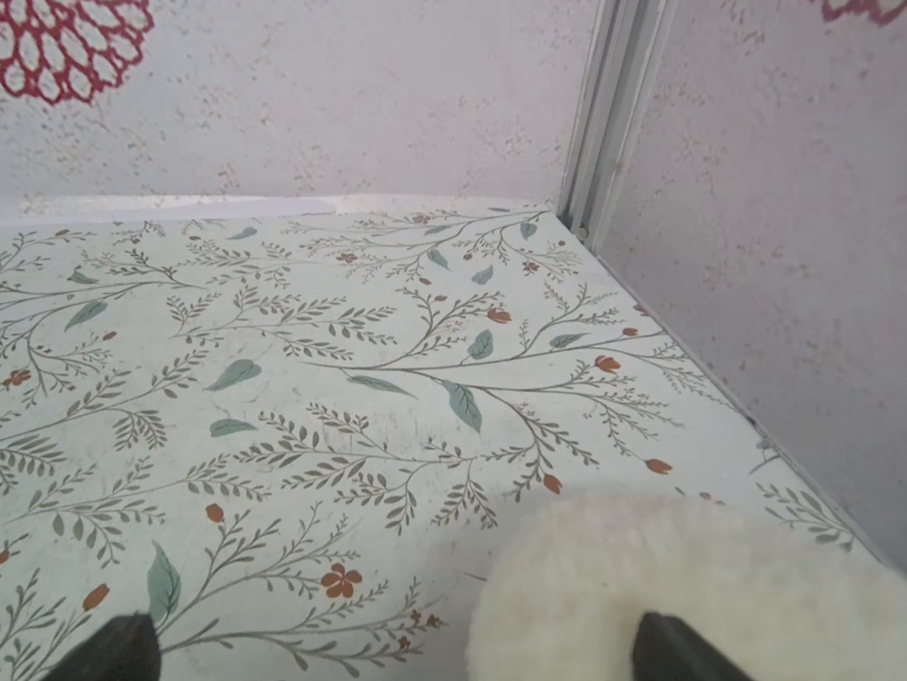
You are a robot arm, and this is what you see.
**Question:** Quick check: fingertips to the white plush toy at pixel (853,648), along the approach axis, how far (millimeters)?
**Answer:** 10

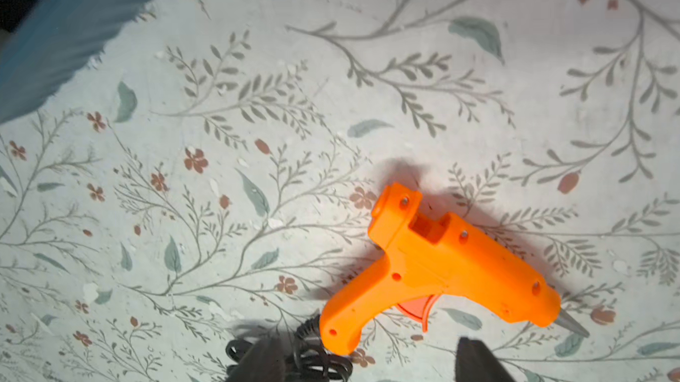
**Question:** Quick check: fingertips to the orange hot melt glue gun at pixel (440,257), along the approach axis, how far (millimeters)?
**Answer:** 70

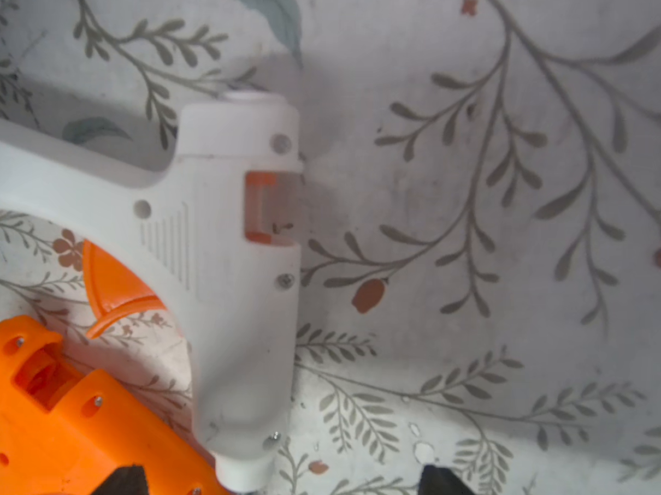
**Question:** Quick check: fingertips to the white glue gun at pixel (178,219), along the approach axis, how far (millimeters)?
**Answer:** 28

